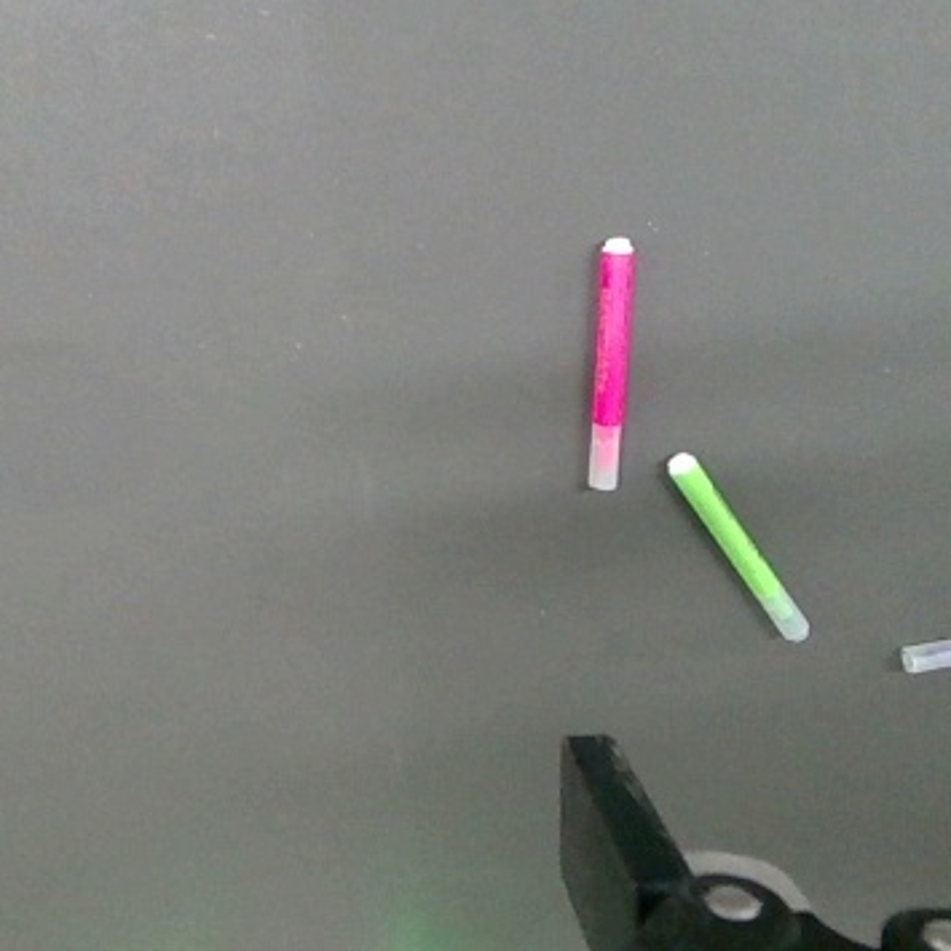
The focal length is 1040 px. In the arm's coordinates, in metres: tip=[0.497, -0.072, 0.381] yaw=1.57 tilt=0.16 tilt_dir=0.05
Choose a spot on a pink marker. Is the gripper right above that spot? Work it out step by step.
Pink marker: at (614, 368)
Spot straight below the gripper: (305, 355)
Offset right in the picture ≈ 0.158 m
Offset up in the picture ≈ -0.008 m
Picture right, in the arm's axes = (cos(yaw), sin(yaw)) = (cos(1.57), sin(1.57)) = (0.001, 1.000)
Picture up, in the arm's axes = (-sin(yaw), cos(yaw)) = (-1.000, 0.001)
Move = offset right · picture right + offset up · picture up = 0.158 · (0.001, 1.000) + (-0.008) · (-1.000, 0.001) = (0.008, 0.158) m
Goal = tip + move = (0.497, -0.072) + (0.008, 0.158) = (0.505, 0.086) m
Length of the move = √(0.008² + 0.158²) = 0.158 m
Lined up (within 0.02 m)? 0.158 ≥ 0.02, so no
